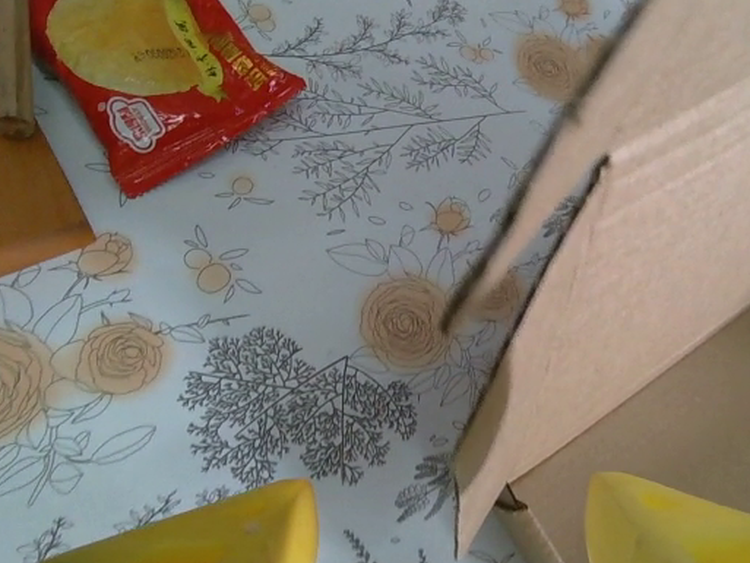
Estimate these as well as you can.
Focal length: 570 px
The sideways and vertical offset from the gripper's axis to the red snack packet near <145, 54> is 12 centimetres left and 6 centimetres up.
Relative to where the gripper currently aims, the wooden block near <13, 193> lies 15 centimetres left and 2 centimetres up.
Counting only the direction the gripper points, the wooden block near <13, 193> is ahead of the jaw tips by 12 centimetres.
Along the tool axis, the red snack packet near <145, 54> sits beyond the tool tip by 17 centimetres.
